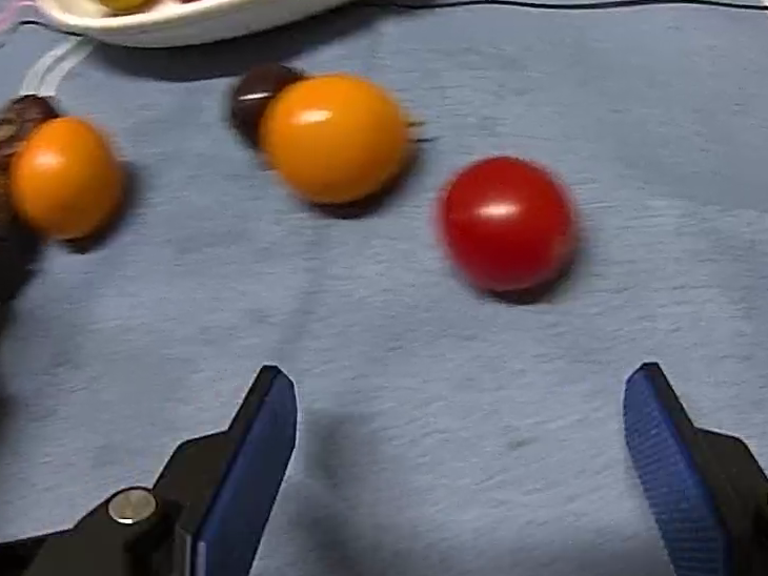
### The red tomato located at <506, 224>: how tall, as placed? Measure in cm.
2.3

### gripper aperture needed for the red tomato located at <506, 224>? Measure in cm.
2.9

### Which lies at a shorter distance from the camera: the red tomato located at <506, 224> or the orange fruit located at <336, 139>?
red tomato

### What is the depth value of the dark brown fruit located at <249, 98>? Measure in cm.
18.3

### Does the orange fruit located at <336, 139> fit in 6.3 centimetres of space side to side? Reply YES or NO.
YES

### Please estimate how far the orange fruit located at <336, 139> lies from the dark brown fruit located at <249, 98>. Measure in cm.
4.2

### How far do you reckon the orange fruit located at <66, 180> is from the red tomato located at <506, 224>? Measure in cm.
13.3

